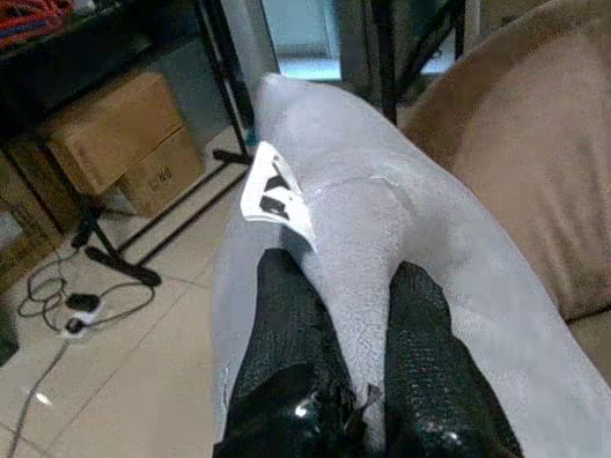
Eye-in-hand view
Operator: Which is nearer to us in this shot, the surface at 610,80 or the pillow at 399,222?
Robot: the pillow at 399,222
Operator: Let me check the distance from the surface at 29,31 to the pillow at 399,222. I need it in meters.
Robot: 1.263 meters
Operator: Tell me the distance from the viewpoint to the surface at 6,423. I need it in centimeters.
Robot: 109.4 centimeters
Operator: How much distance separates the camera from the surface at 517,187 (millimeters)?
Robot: 482 millimeters
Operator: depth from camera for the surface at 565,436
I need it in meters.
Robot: 0.100 meters
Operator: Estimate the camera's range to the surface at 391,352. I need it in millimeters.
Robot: 63 millimeters
